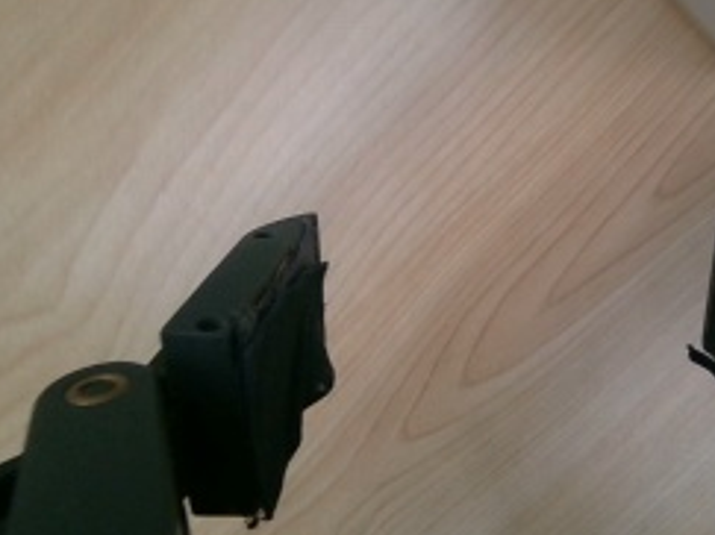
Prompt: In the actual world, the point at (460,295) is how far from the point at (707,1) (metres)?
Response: Somewhere around 0.117 m.

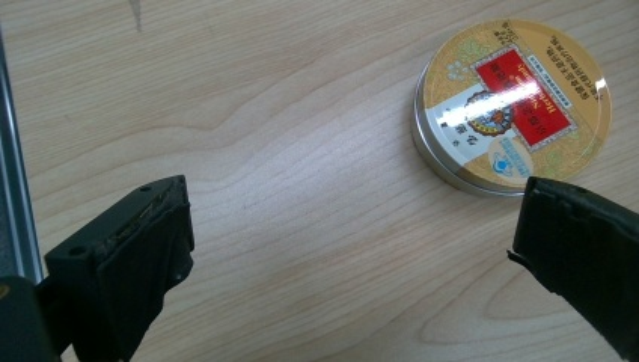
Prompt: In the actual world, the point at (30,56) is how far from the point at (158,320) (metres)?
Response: Somewhere around 0.150 m.

